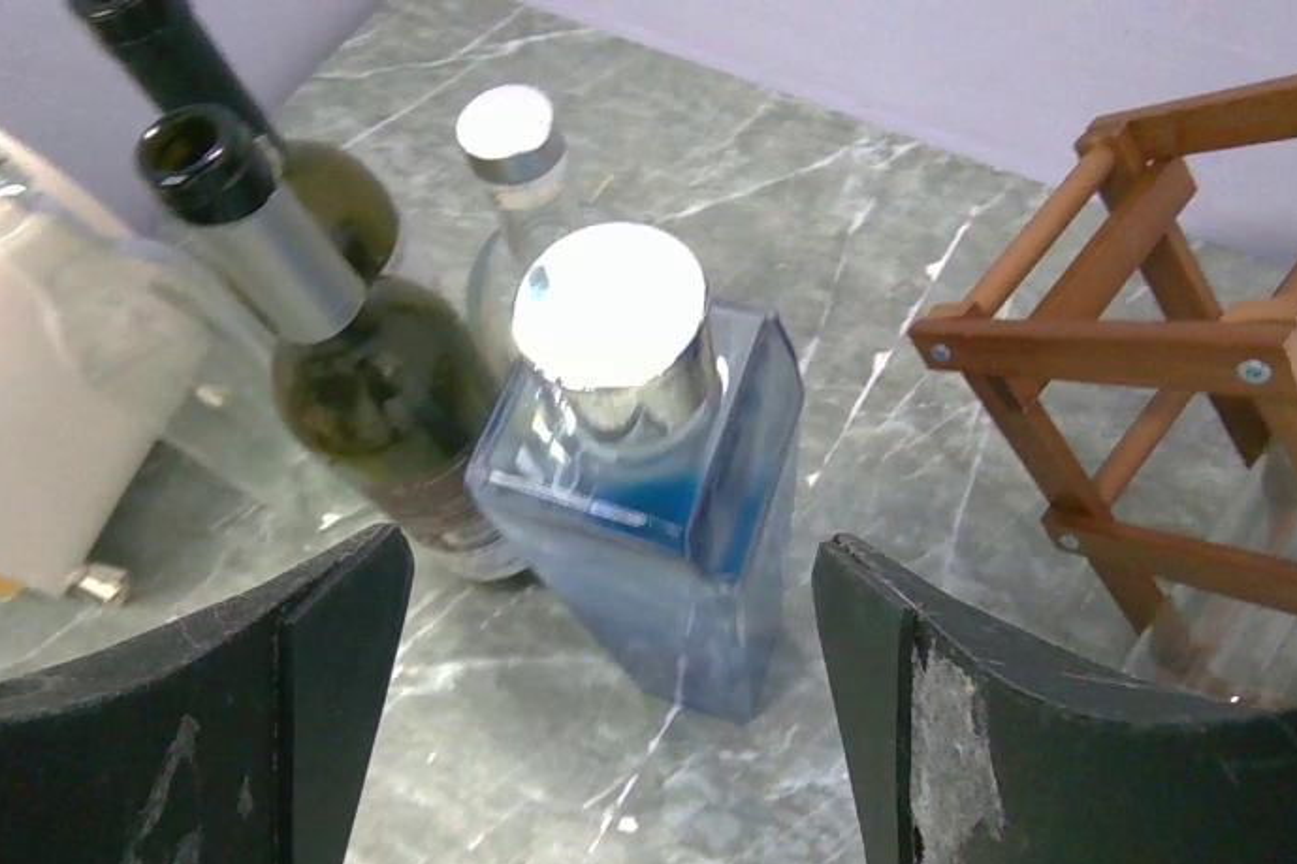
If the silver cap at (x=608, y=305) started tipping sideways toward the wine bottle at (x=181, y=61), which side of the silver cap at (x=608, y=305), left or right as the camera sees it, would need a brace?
Left.
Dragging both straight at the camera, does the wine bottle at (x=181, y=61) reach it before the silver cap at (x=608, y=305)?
No.
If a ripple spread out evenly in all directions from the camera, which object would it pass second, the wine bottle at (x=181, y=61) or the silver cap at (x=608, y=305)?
The wine bottle.
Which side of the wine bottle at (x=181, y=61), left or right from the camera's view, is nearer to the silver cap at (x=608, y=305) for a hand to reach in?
Right.
